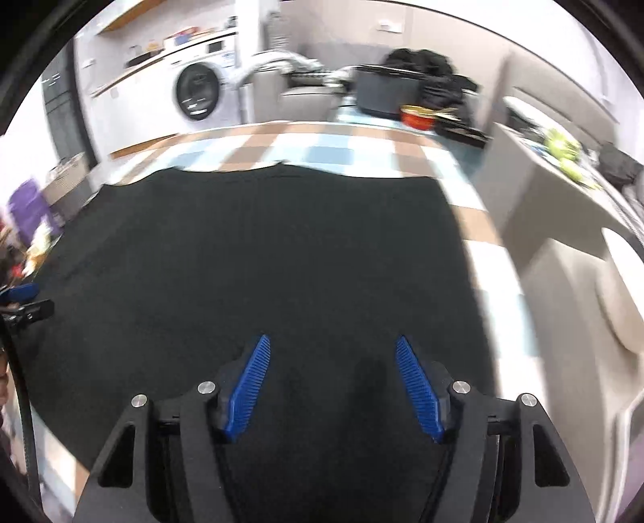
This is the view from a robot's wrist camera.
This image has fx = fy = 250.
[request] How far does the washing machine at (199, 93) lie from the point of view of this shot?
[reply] About 1.526 meters.
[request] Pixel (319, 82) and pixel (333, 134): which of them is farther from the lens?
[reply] Pixel (319, 82).
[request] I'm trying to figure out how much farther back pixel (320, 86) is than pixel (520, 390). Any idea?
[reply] About 1.320 meters.
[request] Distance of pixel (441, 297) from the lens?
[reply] About 0.186 meters.
